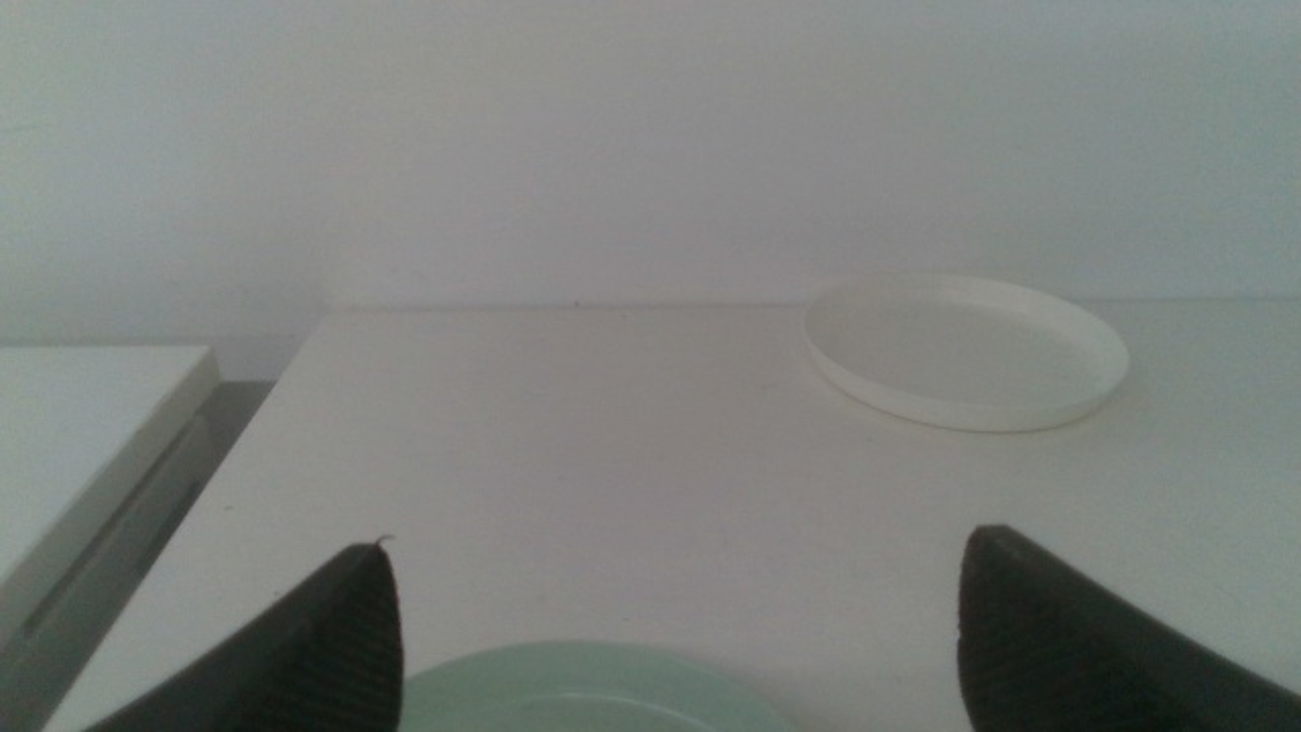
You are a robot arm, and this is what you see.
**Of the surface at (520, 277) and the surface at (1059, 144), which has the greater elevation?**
The surface at (1059, 144).

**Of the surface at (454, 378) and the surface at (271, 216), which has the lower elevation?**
The surface at (454, 378).

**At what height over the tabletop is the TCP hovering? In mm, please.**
About 177 mm.

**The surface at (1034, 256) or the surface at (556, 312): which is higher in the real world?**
The surface at (1034, 256).

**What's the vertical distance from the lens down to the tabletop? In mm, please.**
About 259 mm.

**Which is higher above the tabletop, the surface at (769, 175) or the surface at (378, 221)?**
The surface at (769, 175).

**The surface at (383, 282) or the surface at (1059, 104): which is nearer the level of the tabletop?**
The surface at (383, 282).

